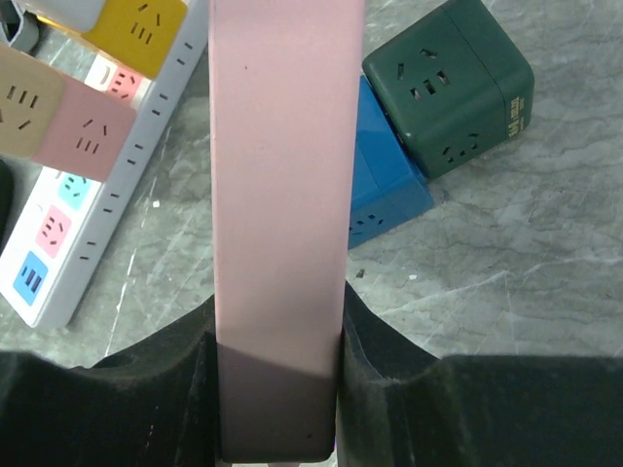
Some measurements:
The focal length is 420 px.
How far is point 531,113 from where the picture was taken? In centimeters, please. approx. 21.6 centimetres
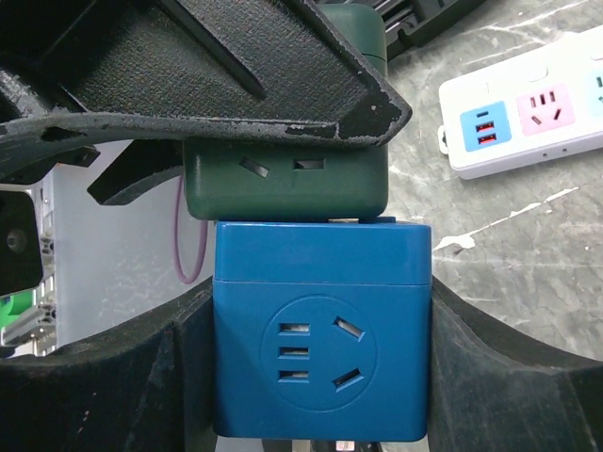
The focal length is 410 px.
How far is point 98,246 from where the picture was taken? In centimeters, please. approx. 65.2 centimetres
